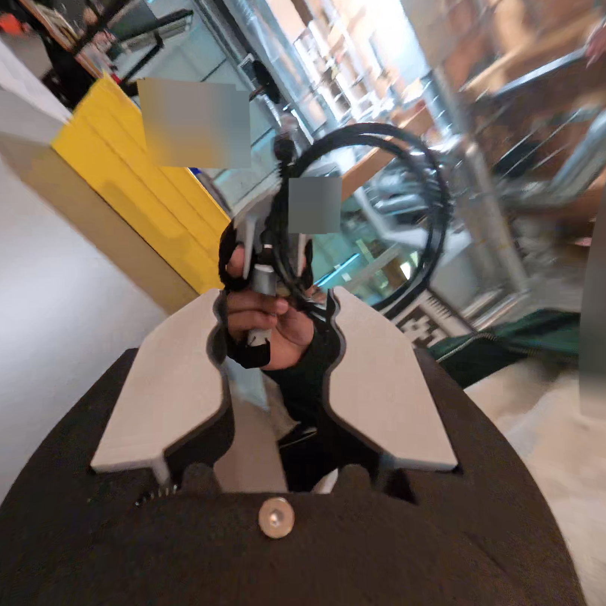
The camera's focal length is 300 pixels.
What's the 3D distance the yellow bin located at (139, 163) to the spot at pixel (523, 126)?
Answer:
3.783 meters
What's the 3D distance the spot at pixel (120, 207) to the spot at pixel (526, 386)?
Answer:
0.491 meters
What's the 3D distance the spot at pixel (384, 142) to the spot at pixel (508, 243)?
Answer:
3.089 meters
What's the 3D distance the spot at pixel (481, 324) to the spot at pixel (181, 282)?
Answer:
3.215 meters
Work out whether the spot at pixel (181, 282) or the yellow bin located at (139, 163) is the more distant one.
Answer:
The spot at pixel (181, 282)
